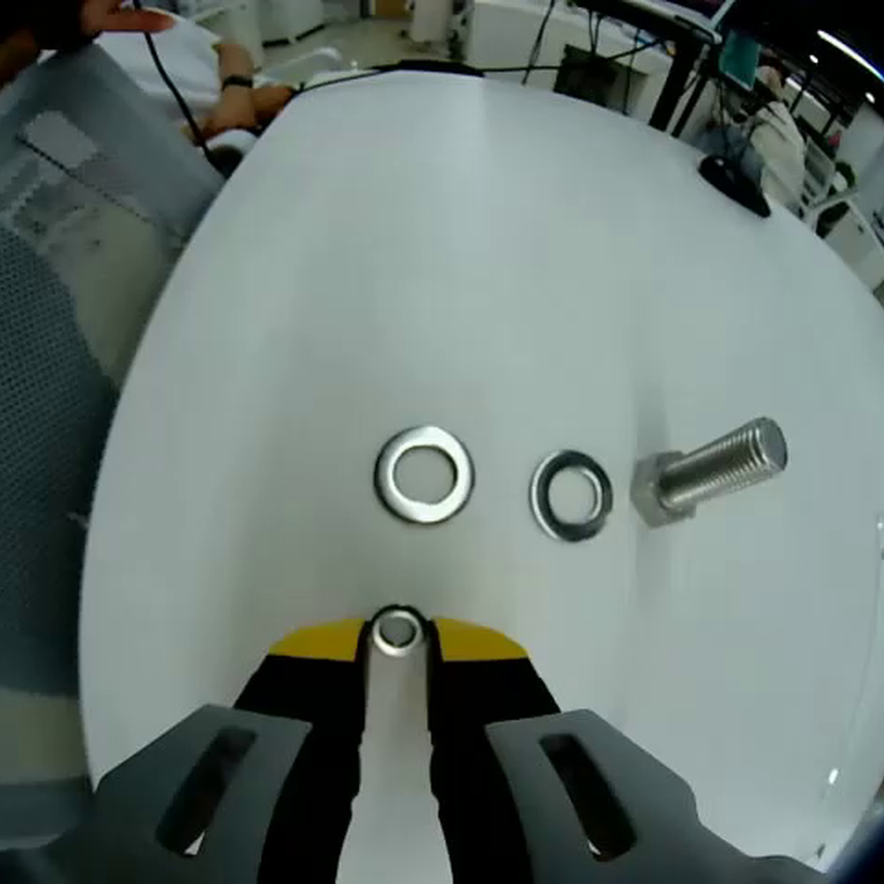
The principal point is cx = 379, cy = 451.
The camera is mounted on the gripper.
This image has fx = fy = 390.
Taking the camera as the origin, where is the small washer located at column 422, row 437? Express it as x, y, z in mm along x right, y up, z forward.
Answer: (13, 5, 143)
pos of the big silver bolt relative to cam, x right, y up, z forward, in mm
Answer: (107, -11, 117)
